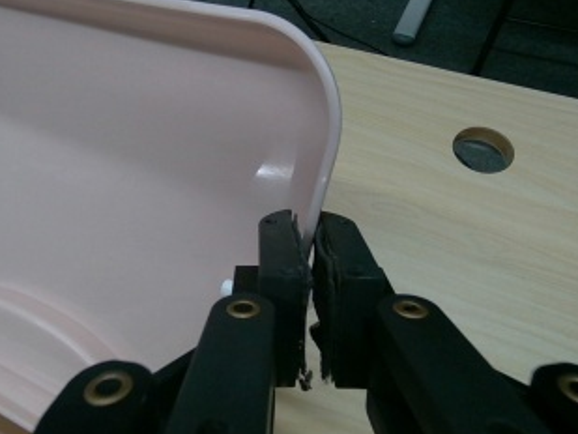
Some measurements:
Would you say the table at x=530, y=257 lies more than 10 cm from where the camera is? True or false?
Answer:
True.
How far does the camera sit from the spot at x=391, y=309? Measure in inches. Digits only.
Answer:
2.9
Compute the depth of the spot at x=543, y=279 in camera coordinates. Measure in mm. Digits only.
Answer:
299
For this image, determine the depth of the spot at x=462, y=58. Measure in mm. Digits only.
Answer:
1310
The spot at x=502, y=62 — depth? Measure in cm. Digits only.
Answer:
128.1
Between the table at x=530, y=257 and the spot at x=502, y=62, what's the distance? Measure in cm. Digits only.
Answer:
119.7
